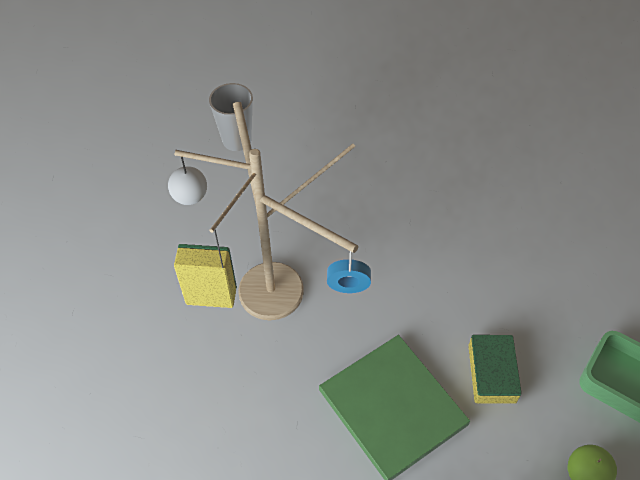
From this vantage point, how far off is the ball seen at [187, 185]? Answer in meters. 1.09
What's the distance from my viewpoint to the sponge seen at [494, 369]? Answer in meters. 1.23
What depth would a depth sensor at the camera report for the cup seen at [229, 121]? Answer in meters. 1.21
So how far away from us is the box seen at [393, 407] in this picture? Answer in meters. 1.21
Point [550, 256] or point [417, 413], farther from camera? point [550, 256]
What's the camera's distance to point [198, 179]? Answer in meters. 1.10
